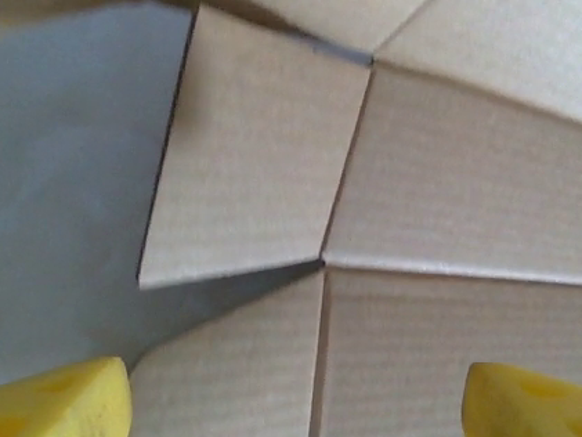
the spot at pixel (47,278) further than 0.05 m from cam Yes
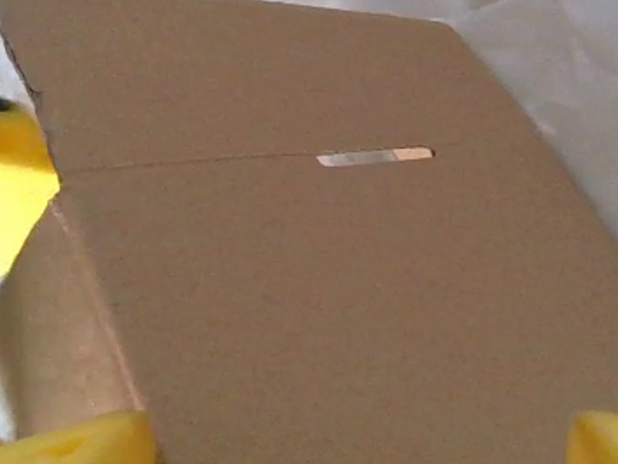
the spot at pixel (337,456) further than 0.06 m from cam Yes
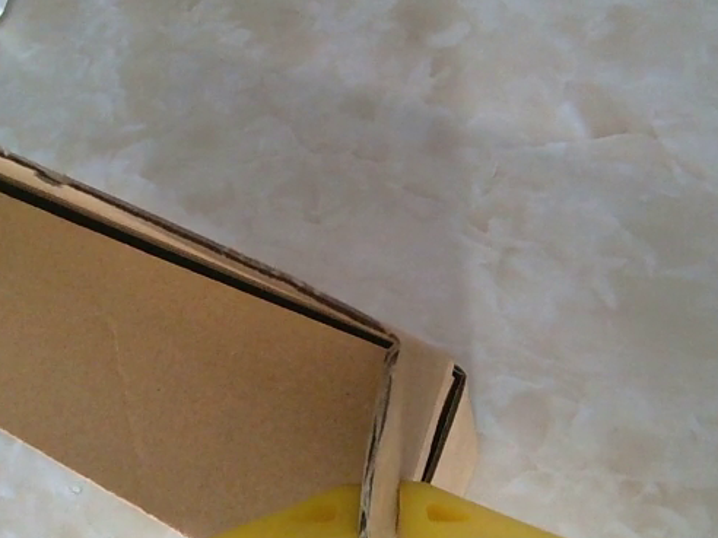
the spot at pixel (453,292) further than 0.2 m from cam Yes
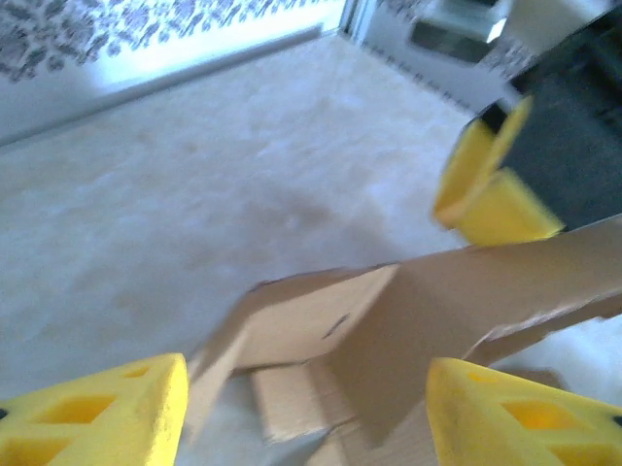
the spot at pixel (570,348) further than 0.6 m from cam No
